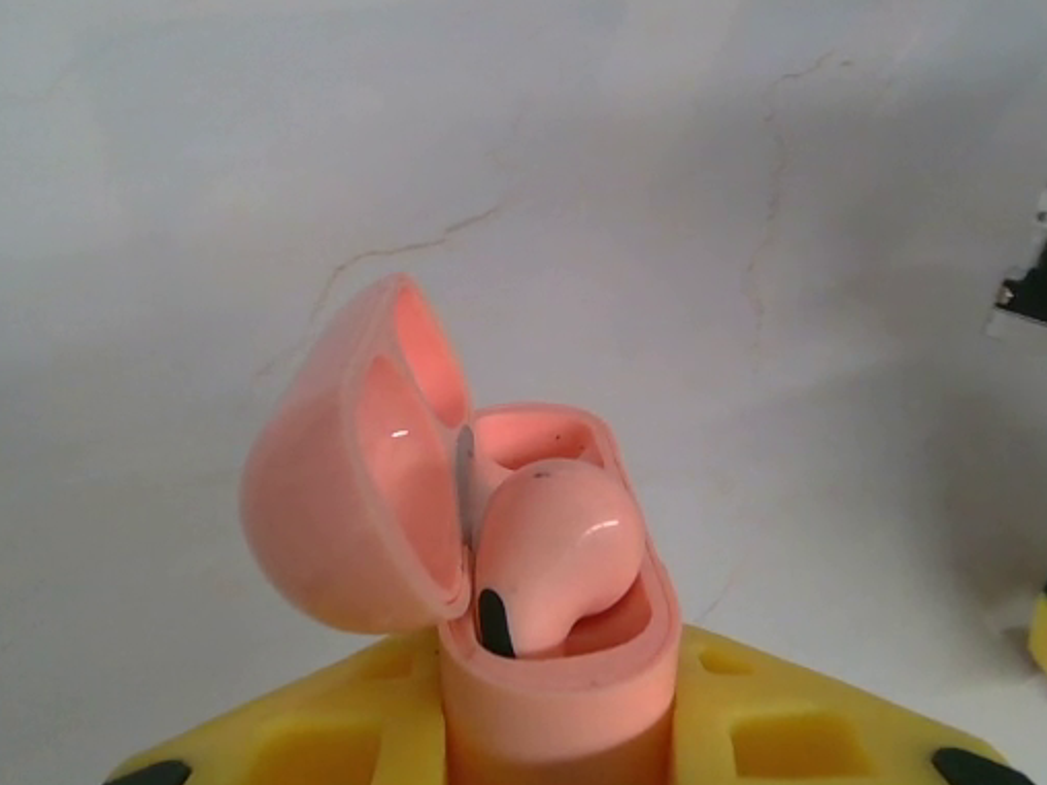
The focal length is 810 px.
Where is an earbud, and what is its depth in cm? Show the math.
Pixel: (561, 540)
Edges: (477, 558), (642, 558)
Size in pixels = 642 - 477 = 165 px
Real size ≈ 1.5 cm
Distance from the camera = focal length * real size / size in pixels = 810 * 1.5 / 165 = 7.4 cm
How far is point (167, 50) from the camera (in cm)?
32.7
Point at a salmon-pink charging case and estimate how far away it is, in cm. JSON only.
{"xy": [361, 503], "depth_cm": 6.0}
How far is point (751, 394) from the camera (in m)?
0.291
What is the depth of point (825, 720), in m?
0.068
